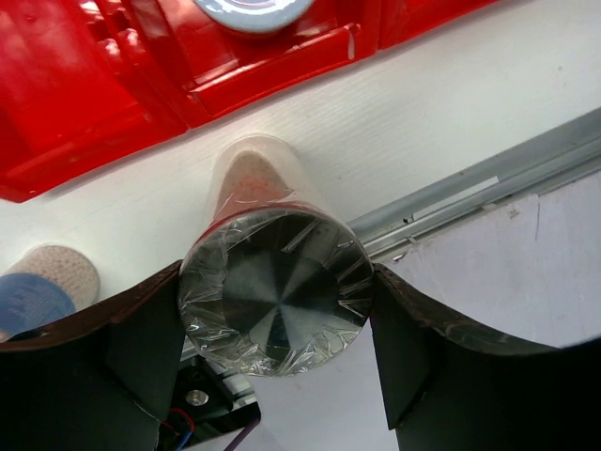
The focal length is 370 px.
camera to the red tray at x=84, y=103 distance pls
23.2 cm

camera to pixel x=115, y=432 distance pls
8.5 cm

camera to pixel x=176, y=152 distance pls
25.4 cm

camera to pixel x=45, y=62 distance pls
22.1 cm

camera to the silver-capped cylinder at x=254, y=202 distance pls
12.3 cm

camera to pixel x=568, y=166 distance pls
28.5 cm

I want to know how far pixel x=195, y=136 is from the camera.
25.1 cm

